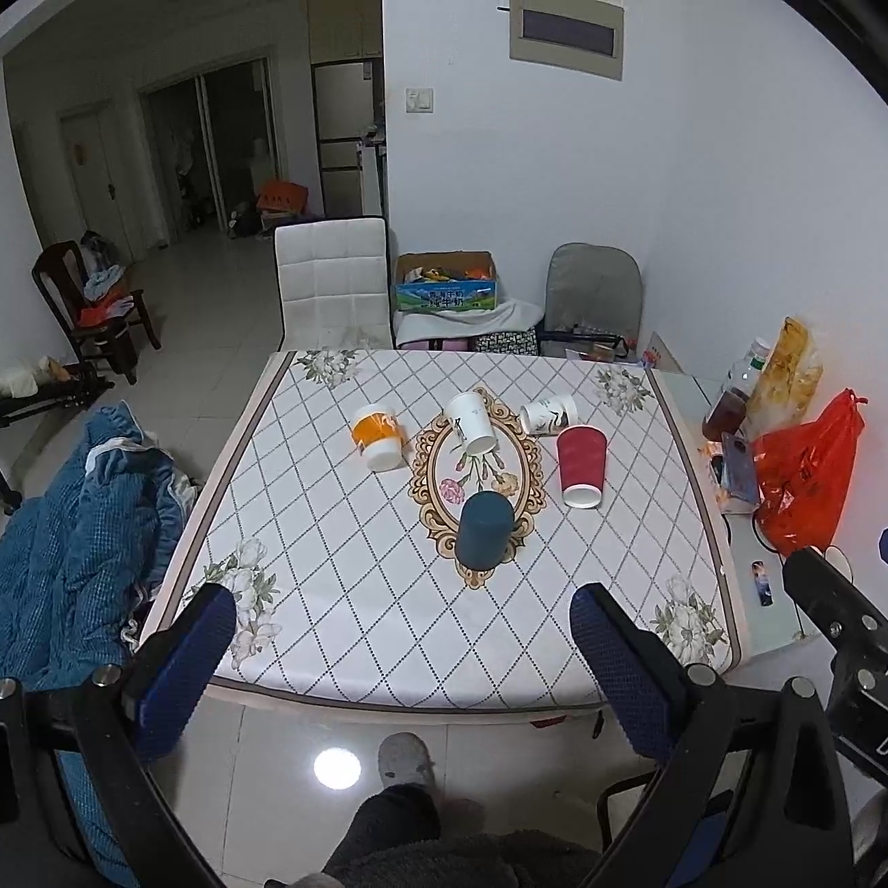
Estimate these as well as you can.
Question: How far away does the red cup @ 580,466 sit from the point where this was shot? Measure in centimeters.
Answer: I'd say 60.7 centimeters.

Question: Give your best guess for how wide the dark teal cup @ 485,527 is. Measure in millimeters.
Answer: Just about 70 millimeters.

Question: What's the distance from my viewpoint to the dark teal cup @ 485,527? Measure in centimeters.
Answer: Estimated at 49.2 centimeters.

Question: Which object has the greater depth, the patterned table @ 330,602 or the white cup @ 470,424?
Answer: The white cup is deeper.

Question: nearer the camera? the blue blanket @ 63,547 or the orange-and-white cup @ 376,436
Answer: the orange-and-white cup

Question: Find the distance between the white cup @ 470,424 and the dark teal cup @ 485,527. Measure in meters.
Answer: The distance is about 0.236 meters.

